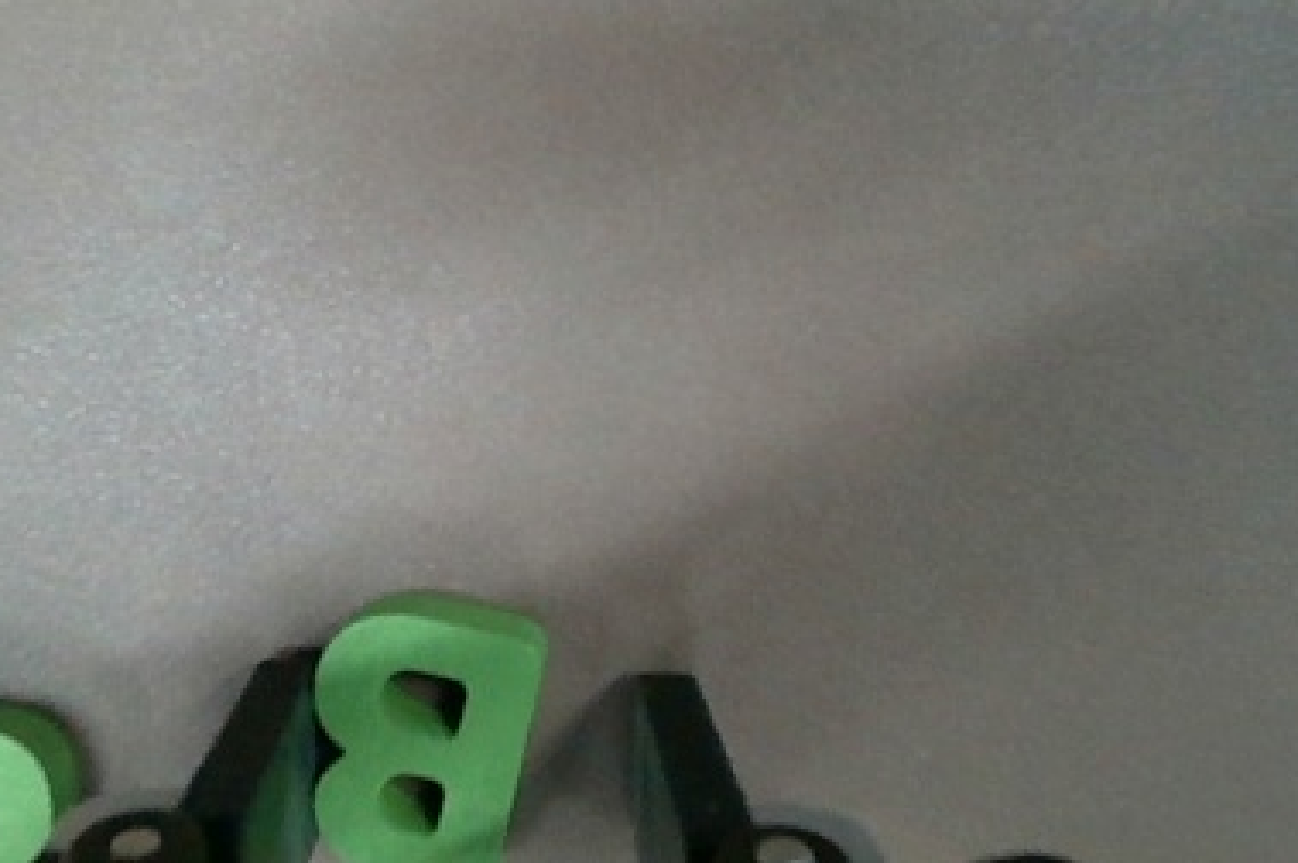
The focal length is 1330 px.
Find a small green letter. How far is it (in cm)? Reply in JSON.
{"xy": [416, 799], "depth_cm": 15.1}
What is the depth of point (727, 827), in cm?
12.3
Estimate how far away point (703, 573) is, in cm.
15.2
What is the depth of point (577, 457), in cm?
15.2
